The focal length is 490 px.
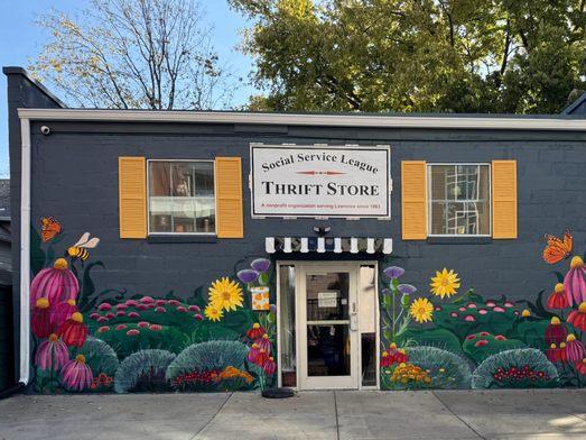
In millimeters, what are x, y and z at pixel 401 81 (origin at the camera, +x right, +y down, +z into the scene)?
(3038, -3864, 13485)

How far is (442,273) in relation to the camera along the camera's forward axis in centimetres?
754

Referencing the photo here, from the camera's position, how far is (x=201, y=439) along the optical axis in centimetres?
544

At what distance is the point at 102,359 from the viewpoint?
7.37 meters

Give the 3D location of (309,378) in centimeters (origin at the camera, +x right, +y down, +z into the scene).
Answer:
(26, 244, 748)

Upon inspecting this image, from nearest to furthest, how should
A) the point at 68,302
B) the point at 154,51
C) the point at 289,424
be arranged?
1. the point at 289,424
2. the point at 68,302
3. the point at 154,51

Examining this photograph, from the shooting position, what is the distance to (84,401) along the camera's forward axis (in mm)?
7049

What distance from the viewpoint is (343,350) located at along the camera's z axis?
7543 millimetres

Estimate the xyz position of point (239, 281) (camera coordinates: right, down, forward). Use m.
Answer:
(-0.82, 0.94, 7.49)

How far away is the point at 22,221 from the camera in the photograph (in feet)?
24.2

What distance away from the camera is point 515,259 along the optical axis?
24.8 ft

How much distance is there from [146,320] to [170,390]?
1112 mm

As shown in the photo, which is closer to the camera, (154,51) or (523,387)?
(523,387)

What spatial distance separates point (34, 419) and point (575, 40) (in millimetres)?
15980

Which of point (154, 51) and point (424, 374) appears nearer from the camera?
point (424, 374)

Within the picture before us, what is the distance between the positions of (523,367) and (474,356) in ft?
2.64

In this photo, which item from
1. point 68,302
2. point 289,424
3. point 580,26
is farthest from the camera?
point 580,26

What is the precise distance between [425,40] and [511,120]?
25.4 feet

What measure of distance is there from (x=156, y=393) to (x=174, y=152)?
3.66 metres

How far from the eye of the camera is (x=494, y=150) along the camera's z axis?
7.64m

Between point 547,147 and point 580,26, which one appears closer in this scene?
point 547,147

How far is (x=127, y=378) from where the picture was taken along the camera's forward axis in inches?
291

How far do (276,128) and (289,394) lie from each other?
4007 mm
